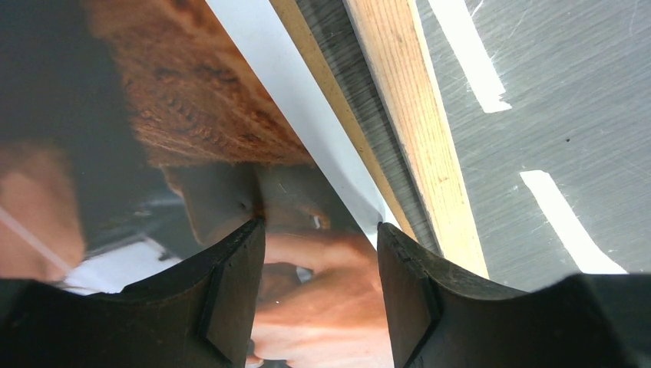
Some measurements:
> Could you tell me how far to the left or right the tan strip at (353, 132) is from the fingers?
Measured left/right from the fingertips, the tan strip at (353, 132) sits 1.3 centimetres right.
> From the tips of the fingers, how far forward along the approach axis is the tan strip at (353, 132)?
The axial distance from the jaws to the tan strip at (353, 132) is 1.5 centimetres.
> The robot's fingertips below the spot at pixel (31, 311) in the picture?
No.
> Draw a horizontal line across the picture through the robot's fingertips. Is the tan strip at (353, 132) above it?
Yes.
